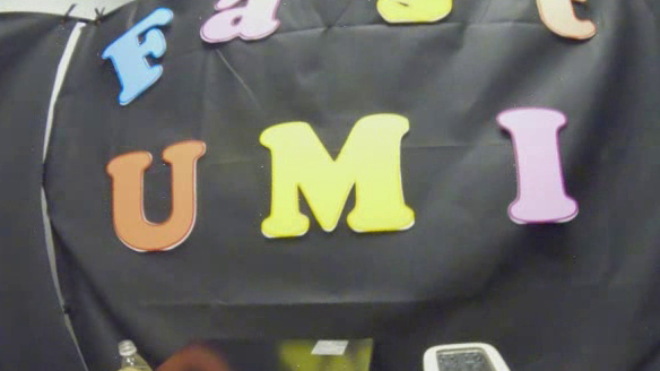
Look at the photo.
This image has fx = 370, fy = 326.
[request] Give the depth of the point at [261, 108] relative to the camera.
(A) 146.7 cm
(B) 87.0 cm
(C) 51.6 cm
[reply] B
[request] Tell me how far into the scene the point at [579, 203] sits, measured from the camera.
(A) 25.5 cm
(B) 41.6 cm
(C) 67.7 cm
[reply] C
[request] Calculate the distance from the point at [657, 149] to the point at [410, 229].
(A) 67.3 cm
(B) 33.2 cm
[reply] A
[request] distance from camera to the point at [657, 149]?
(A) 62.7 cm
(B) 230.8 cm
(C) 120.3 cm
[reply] A
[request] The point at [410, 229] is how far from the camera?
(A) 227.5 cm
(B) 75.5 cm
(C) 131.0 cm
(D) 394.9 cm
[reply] B
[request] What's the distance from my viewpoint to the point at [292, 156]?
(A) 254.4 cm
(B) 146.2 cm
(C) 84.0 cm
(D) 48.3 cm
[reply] C
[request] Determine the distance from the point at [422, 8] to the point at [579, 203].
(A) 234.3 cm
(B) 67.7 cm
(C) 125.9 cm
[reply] B
